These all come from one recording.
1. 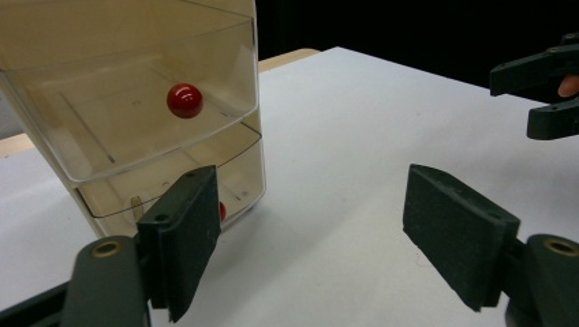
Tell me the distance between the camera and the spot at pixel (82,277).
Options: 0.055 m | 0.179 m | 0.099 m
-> 0.055 m
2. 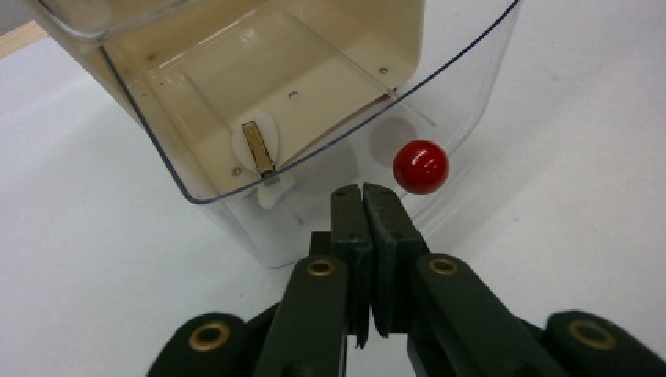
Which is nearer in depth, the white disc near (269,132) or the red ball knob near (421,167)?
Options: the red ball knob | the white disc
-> the red ball knob
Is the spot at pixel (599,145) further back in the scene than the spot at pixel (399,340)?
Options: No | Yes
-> Yes
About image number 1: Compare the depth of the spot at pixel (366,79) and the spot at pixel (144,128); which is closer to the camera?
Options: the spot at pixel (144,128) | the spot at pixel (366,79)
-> the spot at pixel (144,128)
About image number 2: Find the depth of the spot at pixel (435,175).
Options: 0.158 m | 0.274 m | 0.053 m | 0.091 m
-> 0.091 m
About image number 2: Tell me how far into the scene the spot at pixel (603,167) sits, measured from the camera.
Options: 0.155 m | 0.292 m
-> 0.155 m
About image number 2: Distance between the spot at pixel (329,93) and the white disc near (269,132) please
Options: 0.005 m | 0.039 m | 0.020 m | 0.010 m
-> 0.039 m
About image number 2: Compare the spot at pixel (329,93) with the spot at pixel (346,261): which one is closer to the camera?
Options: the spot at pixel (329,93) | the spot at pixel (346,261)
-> the spot at pixel (346,261)
